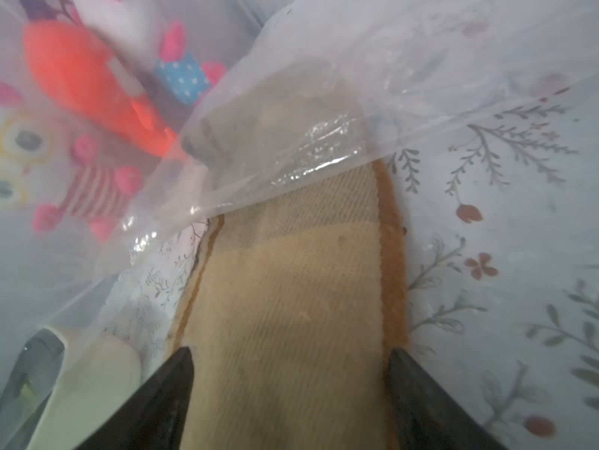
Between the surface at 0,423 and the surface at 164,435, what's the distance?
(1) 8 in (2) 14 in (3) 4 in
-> 2
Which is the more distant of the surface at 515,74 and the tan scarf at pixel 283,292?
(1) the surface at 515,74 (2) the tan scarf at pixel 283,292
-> 1
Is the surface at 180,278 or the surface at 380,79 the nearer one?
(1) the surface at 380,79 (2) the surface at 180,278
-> 1
